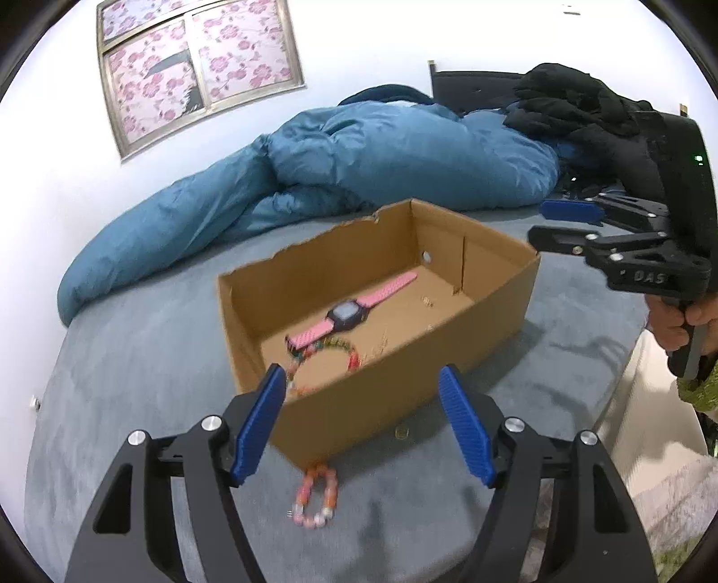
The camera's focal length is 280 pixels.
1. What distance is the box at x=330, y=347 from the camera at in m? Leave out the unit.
0.337
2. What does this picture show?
An open cardboard box holding a pink-strapped watch and a colourful beaded bracelet sits on a bed, with gripper jaws in the foreground and another hand-held gripper on the right.
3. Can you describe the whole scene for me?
A fisheye view shows a bed with a grey sheet and a rumpled blue comforter, in a white-walled room with a window covered by pink floral fabric. An open cardboard box on the bed contains a watch with a pink strap and a beaded bracelet, and an orange and white beaded bracelet lies outside it. Black gripper jaws with blue pads reach in from the bottom, while a hand on the right holds another black gripper.
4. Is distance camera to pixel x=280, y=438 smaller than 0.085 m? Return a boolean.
false
